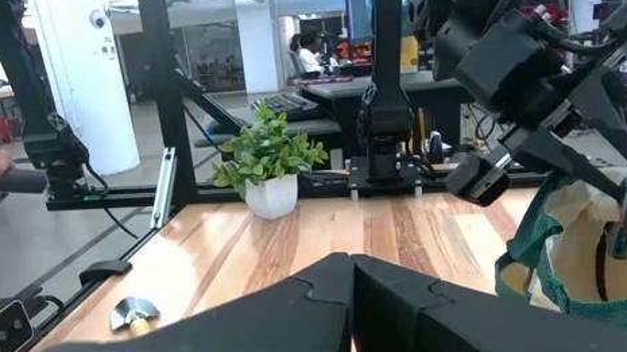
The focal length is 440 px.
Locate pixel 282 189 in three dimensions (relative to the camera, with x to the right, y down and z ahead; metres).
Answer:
(-0.048, 0.022, 0.684)

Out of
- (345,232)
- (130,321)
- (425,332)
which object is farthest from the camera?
(345,232)

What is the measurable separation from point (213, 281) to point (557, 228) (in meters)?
0.384

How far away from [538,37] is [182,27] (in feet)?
14.473

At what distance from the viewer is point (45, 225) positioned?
312.2 cm

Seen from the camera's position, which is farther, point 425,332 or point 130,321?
point 130,321

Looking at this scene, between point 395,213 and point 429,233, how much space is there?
0.090 m

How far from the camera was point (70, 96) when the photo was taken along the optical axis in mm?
3576

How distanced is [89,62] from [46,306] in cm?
360.6

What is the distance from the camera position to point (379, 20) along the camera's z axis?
0.664 metres

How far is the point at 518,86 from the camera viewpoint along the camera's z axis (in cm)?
31.4

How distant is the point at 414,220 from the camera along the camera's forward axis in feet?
2.115

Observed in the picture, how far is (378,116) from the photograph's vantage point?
0.716 metres

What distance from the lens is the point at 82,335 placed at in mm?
429

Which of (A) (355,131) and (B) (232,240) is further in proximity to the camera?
(A) (355,131)

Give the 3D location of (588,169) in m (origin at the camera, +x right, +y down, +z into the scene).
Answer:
(0.185, -0.004, 0.294)

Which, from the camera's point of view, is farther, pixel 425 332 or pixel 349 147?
pixel 349 147

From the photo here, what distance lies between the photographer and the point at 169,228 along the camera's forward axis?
69.5cm

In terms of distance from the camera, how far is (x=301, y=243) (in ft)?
1.969

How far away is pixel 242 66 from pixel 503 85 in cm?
426.5

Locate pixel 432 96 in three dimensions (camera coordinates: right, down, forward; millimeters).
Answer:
(305, -203, 1138)

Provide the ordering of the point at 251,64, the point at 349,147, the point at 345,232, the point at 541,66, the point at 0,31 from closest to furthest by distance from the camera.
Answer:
the point at 541,66
the point at 345,232
the point at 0,31
the point at 349,147
the point at 251,64

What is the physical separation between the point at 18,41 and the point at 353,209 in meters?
0.615
